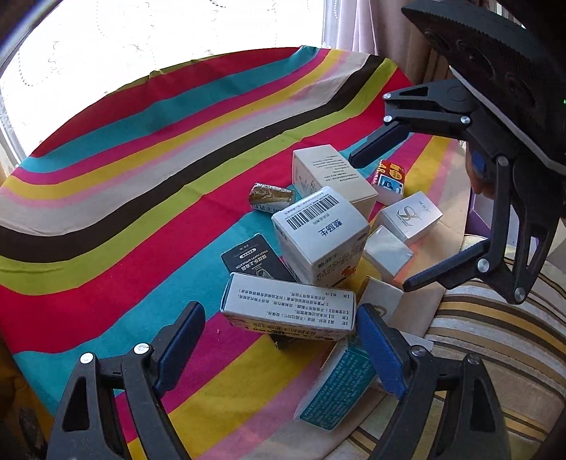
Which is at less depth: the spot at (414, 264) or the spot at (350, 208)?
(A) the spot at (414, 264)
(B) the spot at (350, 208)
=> (B) the spot at (350, 208)
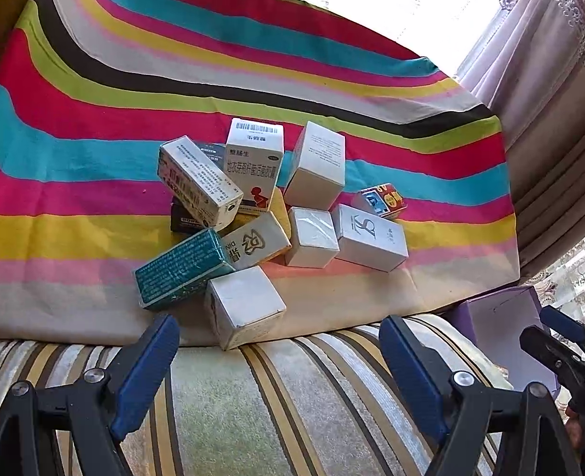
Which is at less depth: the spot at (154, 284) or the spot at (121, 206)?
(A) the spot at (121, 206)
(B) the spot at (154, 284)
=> (B) the spot at (154, 284)
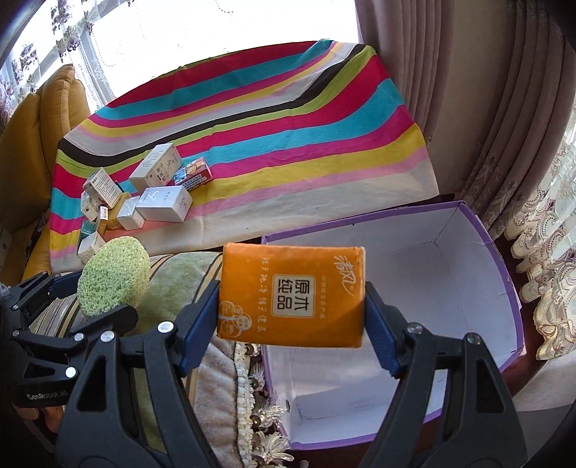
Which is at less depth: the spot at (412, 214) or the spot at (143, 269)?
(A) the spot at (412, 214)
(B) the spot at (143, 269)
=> (B) the spot at (143, 269)
